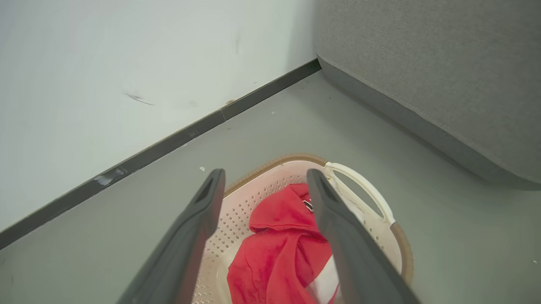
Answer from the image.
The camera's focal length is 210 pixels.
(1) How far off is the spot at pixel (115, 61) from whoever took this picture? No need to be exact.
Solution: Approximately 40 centimeters.
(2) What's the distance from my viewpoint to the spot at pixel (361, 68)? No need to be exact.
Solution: Approximately 42 centimeters.
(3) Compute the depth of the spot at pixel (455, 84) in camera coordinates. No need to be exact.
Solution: Approximately 29 centimeters.
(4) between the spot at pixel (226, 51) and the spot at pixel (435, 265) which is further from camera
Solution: The spot at pixel (226, 51).
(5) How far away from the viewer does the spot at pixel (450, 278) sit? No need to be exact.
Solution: Approximately 34 centimeters.
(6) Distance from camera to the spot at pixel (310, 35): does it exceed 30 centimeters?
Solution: Yes.
